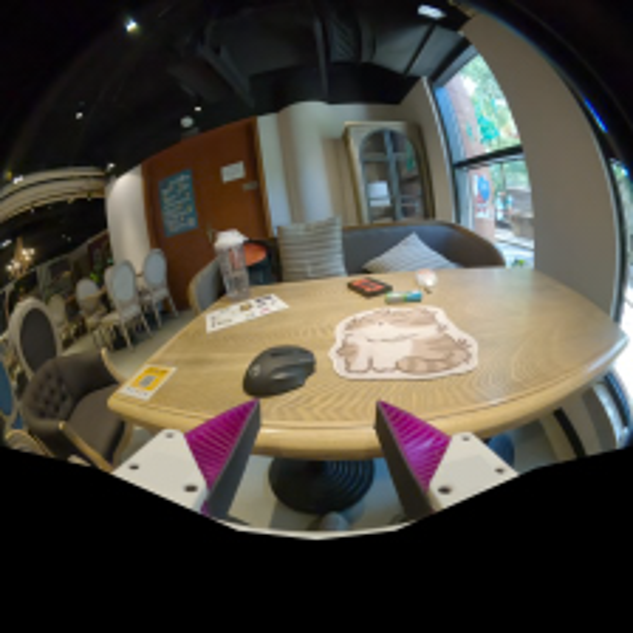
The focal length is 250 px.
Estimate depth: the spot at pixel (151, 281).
270.8 cm
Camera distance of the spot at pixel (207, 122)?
207.9 cm
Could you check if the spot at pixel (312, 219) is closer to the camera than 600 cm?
yes
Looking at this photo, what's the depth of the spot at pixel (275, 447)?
25.5 cm
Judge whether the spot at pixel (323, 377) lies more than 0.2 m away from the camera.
yes
